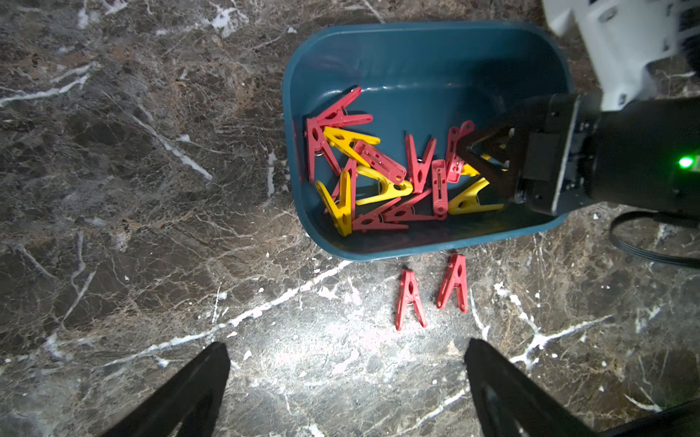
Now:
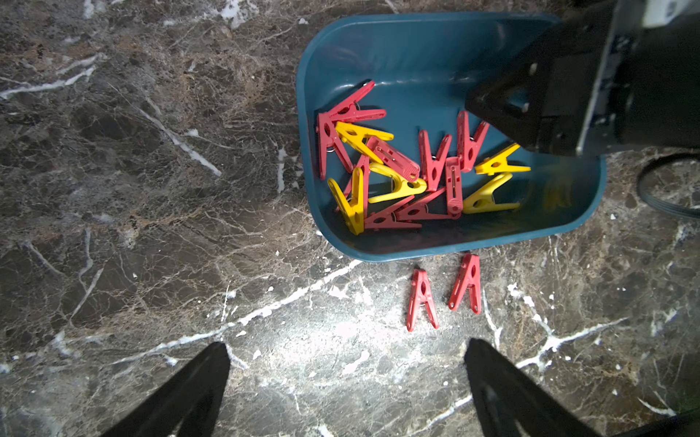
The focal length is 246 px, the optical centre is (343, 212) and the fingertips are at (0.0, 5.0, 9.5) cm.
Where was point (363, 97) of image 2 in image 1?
[350, 103]
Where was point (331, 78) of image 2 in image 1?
[318, 84]
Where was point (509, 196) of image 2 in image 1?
[493, 197]
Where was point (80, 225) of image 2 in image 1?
[73, 229]
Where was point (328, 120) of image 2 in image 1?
[316, 125]
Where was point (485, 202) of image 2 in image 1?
[469, 203]
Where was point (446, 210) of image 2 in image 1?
[432, 211]
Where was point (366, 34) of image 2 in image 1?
[351, 43]
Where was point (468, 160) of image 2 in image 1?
[453, 163]
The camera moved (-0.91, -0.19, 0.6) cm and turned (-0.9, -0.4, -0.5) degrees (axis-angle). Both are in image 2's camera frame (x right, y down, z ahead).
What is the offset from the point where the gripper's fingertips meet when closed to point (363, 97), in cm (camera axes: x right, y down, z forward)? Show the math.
In image 1: (350, 103)
Lens distortion: small
Without the rotation = (350, 103) rotated by (0.9, 0.4, 0.5) degrees = (353, 98)
Disparity in x = 353 - 363 = -10 px
Pixels from centre = 353 - 343 = 10 px
Depth = (focal length * move right - pixels from centre * move ahead) / disparity = (246 * (-0.91) - 10 * 0.6) / (-10) = (-223.86 - 6) / (-10) = -229.86 / (-10) = 23.0 cm
Right of the camera ≈ 1.8 cm
Down from the camera ≈ -10.1 cm
Offset = (right, down, depth) - fingertips = (1.8, -10.1, 23.0) - (0.0, 5.0, 9.5) = (1.8, -15.1, 13.5) cm
Between the fingers? no
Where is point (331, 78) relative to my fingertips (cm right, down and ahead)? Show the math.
In image 1: (318, 84)
Lens distortion: small
Without the rotation = (318, 84) rotated by (0.9, 0.4, 0.5) degrees = (321, 79)
Disparity in x = 321 - 331 = -10 px
Pixels from centre = 321 - 343 = -22 px
Depth = (focal length * move right - pixels from centre * move ahead) / disparity = (246 * (-0.91) - (-22) * 0.6) / (-10) = (-223.86 - (-13.2)) / (-10) = -210.66 / (-10) = 21.1 cm
Right of the camera ≈ -1.0 cm
Down from the camera ≈ -10.8 cm
Offset = (right, down, depth) - fingertips = (-1.0, -10.8, 21.1) - (0.0, 5.0, 9.5) = (-1.0, -15.8, 11.6) cm
Between the fingers? no
